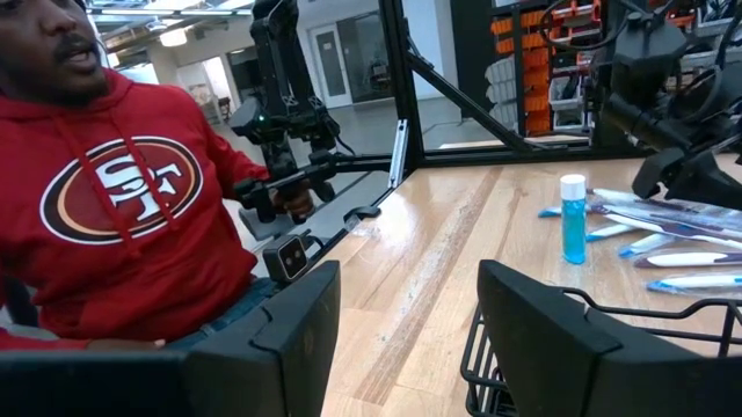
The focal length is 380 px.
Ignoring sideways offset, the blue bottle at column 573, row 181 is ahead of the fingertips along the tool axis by 25.5 centimetres.
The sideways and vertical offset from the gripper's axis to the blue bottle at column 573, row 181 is 18.5 centimetres to the right and 4.6 centimetres down.
